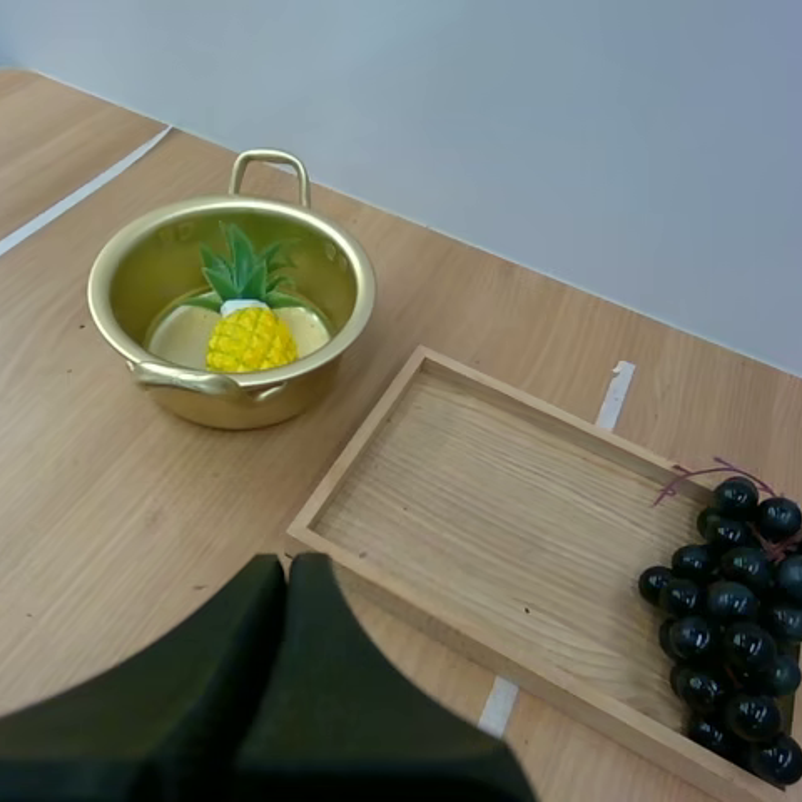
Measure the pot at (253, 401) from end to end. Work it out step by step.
Actual size ≈ 16.0 cm
Edges: (171, 206), (312, 405)
Size in the image = √((312 − 171)² + (405 − 206)²) = 244 px
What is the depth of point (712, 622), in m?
0.297
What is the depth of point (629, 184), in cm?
44.1
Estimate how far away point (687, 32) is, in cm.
36.5
